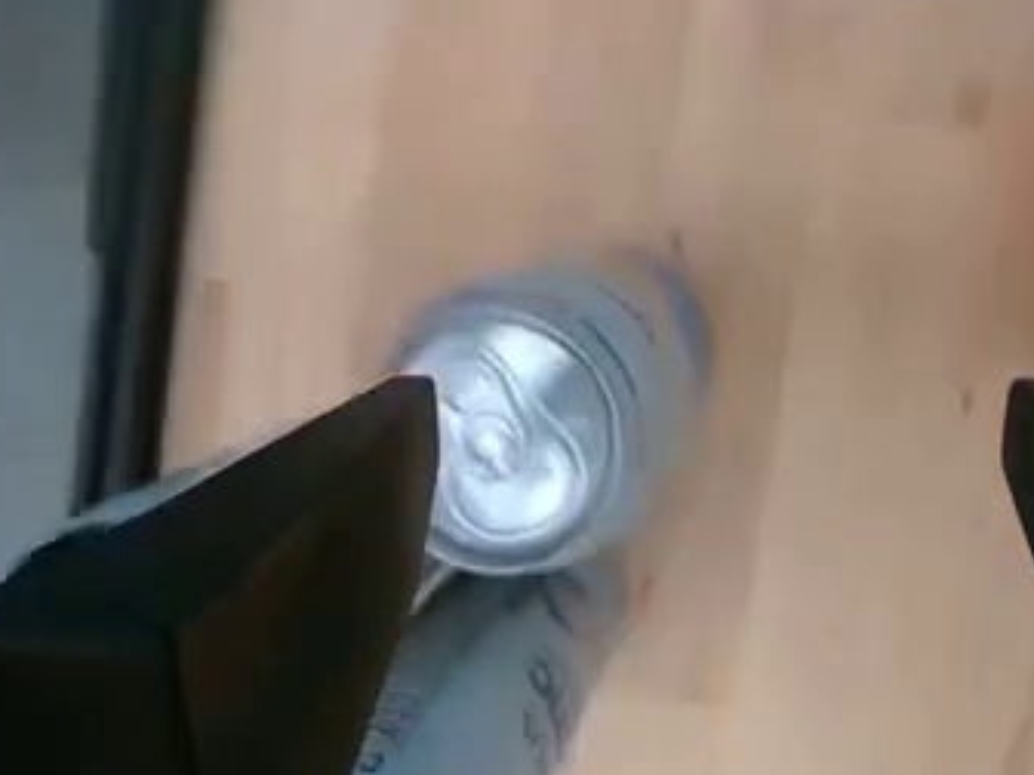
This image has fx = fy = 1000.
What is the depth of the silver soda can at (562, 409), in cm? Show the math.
Physical span ≈ 5.9 cm
Edges: (539, 271), (587, 553)
Span in the image = √((587 - 539)² + (553 - 271)²) = 286 px
Distance from the camera = focal length · physical span / span in the image = 1000 · 5.9 / 286 = 20.6 cm
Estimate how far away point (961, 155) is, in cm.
30.0
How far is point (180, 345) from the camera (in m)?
0.343
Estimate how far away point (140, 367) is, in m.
0.334
